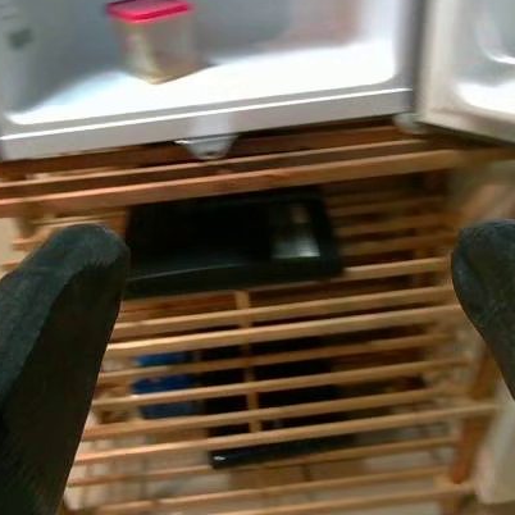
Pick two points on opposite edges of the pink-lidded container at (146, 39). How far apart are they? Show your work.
True size ≈ 7.7 cm
Edge pixels: (120, 45), (193, 31)
Size in the image = √((193 − 120)² + (45 − 31)²) = 74 px
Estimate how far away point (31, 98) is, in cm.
48.1
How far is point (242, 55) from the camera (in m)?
0.551
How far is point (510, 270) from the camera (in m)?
0.083
